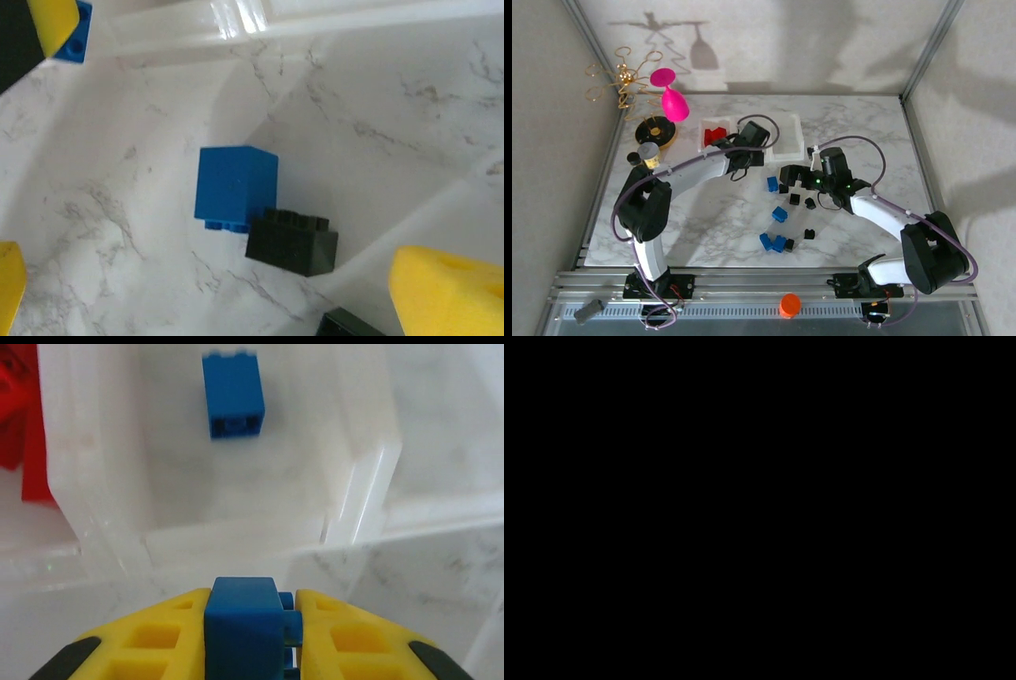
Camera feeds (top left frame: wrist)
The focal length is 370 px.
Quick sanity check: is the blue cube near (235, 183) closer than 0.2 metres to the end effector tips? yes
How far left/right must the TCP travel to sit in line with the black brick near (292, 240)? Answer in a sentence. Measured sideways from the fingers, the position of the black brick near (292, 240) is 0.036 metres to the right.
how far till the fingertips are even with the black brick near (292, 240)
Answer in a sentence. Along the gripper's pointing direction, the black brick near (292, 240) lies ahead of the fingertips by 0.054 metres.
